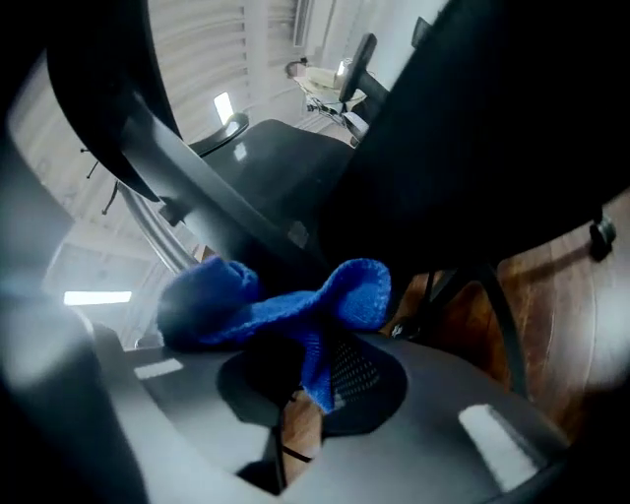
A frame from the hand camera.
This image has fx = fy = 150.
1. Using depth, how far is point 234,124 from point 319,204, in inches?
21.7 in
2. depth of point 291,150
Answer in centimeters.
41.0 cm
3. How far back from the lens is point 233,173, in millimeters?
357 mm
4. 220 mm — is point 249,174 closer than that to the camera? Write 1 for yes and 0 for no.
0
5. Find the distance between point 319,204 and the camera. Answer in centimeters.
34.0 cm
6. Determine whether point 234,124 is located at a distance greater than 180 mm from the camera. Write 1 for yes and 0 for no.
1
